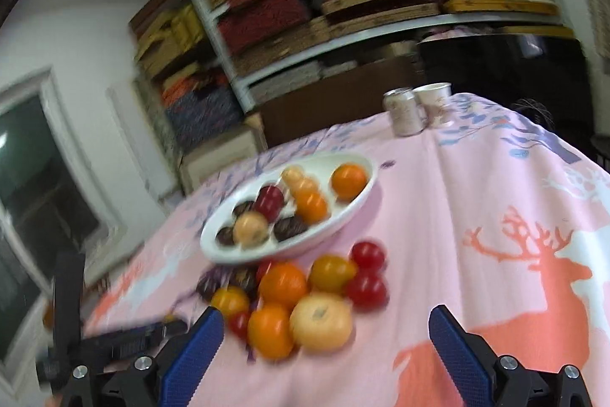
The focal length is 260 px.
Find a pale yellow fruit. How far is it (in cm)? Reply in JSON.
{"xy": [322, 322], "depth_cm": 16.3}
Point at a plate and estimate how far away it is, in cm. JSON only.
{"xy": [225, 250], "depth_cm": 32.4}
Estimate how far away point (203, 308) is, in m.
0.266
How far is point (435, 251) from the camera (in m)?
0.206
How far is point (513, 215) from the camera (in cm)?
19.5
